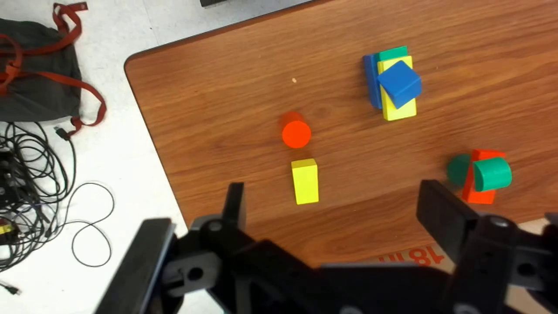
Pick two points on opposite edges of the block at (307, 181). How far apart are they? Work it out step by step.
Actual span ≈ 2.9 cm
Edges: (294, 183), (317, 180)
Apparent span = sqrt((317 - 294)^2 + (183 - 180)^2) = 23 px
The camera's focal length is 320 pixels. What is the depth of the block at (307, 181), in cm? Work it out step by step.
Depth = focal length * actual span / apparent span = 320 * 2.9 / 23 = 40.3 cm
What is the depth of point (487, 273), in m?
0.084
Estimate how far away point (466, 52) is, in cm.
36.4
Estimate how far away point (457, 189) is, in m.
0.427
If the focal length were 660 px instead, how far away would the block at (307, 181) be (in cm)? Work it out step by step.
Depth = focal length * actual span / apparent span = 660 * 2.9 / 23 = 83.2 cm
